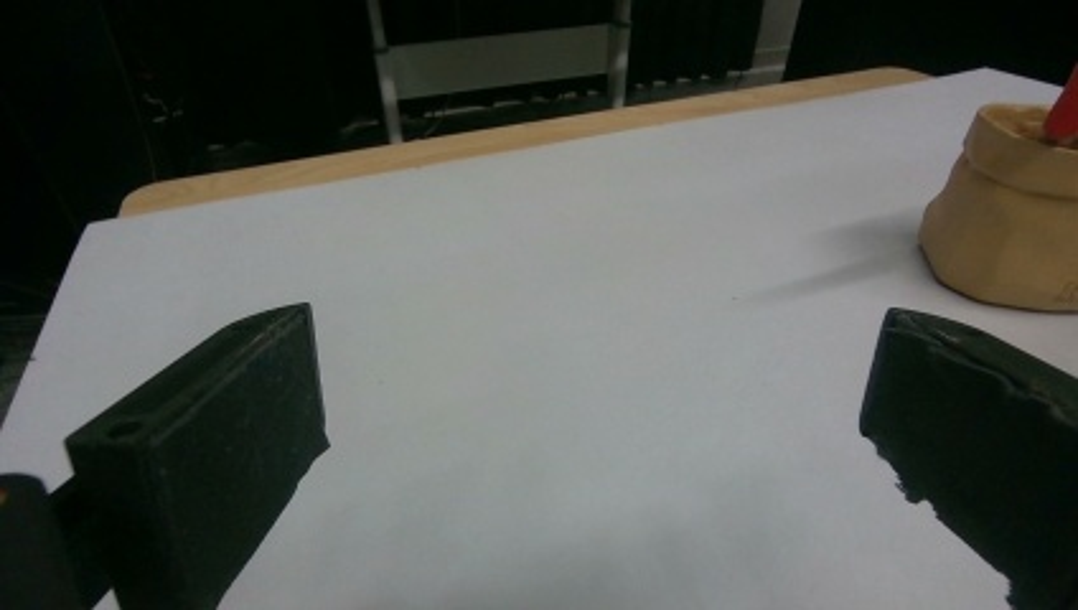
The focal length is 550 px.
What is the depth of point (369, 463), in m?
0.198
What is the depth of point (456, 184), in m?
0.369
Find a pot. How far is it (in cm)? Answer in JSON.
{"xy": [1013, 212], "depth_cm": 23.8}
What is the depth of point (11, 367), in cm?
107.4
